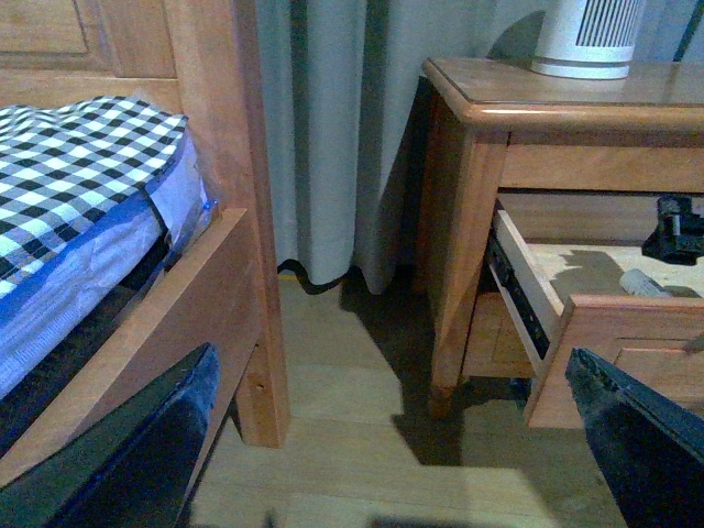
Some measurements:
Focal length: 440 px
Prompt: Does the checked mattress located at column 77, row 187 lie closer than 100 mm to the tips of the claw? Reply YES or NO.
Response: NO

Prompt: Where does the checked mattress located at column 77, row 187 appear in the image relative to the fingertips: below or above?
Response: above

